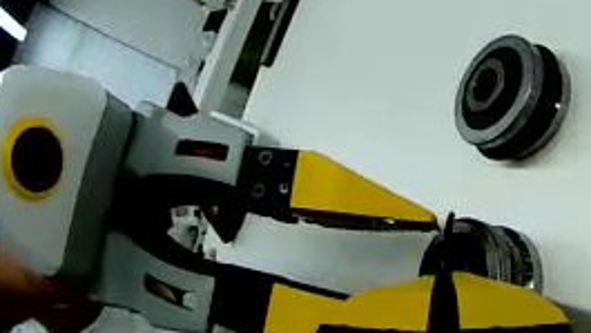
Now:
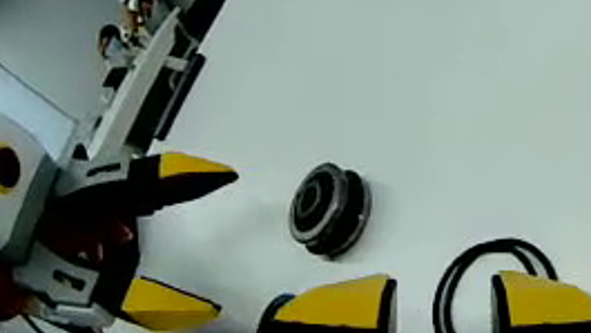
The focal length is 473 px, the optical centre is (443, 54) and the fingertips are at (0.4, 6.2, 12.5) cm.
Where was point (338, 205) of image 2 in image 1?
[532, 89]
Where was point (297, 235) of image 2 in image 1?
[470, 136]
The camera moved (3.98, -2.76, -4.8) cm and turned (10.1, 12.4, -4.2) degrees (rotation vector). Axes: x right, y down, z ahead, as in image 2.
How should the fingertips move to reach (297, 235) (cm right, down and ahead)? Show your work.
Same point in image 1: (470, 136)
Lens distortion: too large to triangulate
Estimated depth ≈ 19.9 cm
Right of the camera ≈ -6.7 cm
Down from the camera ≈ 8.3 cm
Offset = (right, down, depth) - fingertips = (-6.7, 8.3, 19.9) - (0.4, 6.2, 12.5) = (-7.1, 2.1, 7.4) cm
Between the fingers? no
